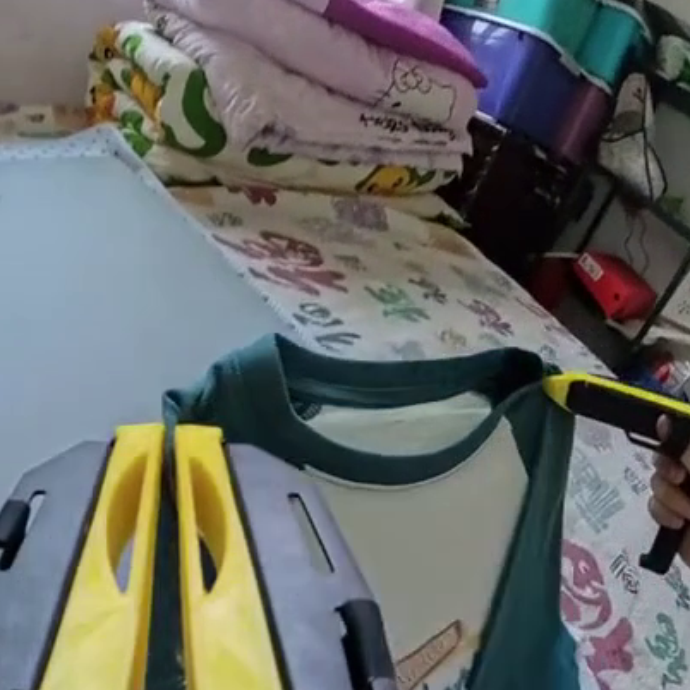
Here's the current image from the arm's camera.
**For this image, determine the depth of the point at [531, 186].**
2009 mm.

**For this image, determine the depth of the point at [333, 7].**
988 mm.

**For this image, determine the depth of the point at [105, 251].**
695 mm.

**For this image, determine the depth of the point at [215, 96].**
946 mm.

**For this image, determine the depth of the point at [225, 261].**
816 mm.

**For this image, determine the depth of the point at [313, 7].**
968 mm.

